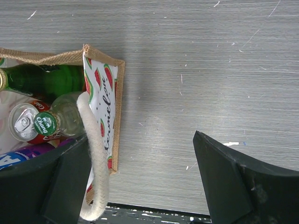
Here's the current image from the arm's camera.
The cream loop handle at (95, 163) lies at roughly 13 cm from the camera.
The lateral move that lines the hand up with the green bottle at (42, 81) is 13 cm left.
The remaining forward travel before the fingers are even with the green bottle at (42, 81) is 10 cm.
